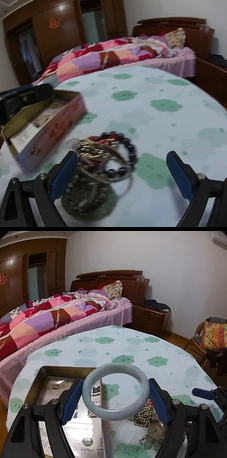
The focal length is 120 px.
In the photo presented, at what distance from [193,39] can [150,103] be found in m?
1.639

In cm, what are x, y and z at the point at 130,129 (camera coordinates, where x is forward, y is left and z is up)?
(20.4, -3.0, -2.8)

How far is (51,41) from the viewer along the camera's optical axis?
7.777 ft

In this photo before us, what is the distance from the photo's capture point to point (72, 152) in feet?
0.343

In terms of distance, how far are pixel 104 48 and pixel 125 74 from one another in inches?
38.63

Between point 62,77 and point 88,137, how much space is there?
2.730 feet

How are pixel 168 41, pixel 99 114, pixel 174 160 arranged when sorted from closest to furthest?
1. pixel 174 160
2. pixel 99 114
3. pixel 168 41

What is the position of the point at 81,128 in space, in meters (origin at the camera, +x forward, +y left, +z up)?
(0.229, 0.066, -0.029)

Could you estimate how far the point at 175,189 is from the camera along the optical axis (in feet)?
0.335

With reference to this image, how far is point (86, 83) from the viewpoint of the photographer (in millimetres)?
394

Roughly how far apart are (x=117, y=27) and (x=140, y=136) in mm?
3648

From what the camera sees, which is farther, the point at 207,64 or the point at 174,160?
the point at 207,64

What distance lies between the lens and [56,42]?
8.056ft

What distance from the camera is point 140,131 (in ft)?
0.638

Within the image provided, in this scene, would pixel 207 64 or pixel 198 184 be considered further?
pixel 207 64

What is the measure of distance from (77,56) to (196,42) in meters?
1.515

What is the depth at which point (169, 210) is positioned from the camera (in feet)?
0.274

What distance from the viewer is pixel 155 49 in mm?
1098

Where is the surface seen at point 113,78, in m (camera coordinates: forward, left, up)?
(0.386, 0.002, 0.121)

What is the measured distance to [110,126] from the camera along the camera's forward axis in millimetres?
219

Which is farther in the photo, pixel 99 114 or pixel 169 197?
pixel 99 114

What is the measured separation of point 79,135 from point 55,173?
0.141 m

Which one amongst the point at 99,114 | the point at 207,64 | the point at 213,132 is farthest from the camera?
the point at 207,64
